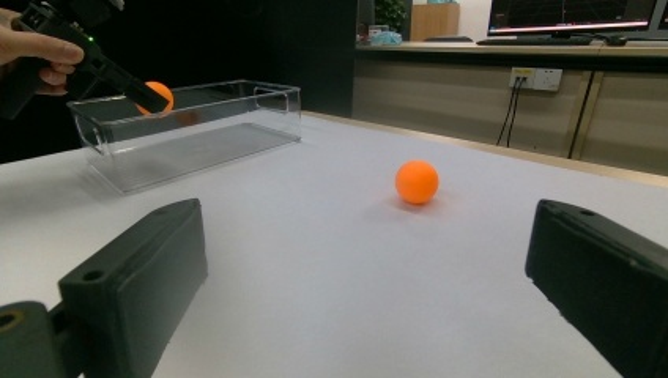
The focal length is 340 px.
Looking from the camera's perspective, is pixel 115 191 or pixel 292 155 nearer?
pixel 115 191

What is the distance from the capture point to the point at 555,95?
4.335 ft

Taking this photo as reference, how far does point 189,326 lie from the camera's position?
19.8 cm

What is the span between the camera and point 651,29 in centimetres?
142.3

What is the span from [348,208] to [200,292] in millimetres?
150

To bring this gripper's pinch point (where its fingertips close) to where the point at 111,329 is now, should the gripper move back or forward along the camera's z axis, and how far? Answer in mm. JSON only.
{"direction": "back", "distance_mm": 58}

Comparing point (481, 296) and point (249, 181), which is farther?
point (249, 181)

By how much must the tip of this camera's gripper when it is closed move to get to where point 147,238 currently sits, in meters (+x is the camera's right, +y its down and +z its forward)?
(-0.046, 0.003, -0.045)

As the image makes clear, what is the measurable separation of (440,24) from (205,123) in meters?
2.15

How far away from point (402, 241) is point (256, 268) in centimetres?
11.4

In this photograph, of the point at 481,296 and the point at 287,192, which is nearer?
the point at 481,296

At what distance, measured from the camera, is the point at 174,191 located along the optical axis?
0.37 m

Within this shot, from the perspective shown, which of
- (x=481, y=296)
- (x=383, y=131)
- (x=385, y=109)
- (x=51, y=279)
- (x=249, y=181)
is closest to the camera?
(x=481, y=296)

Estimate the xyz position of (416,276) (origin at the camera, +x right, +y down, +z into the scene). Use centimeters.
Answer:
(5.6, 6.0, 23.2)

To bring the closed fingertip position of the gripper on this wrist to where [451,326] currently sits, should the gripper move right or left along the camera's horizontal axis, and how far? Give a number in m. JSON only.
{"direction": "right", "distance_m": 0.058}

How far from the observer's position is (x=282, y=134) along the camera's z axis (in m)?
0.49

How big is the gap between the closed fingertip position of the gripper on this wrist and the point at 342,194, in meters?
0.24

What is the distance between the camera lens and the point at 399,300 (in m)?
0.21

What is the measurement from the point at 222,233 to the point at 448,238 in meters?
0.18

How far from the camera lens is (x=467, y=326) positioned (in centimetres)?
19.2

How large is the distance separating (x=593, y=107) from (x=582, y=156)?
0.19m

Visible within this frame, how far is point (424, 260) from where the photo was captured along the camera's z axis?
0.25m

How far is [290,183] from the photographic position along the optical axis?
1.244 ft

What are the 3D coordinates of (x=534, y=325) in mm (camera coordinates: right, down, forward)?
(113, 77, 191)

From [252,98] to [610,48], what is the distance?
134.8cm

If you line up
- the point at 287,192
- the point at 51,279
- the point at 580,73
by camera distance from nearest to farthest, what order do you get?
the point at 51,279, the point at 287,192, the point at 580,73

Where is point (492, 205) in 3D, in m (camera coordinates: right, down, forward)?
(0.148, 0.016, 0.318)
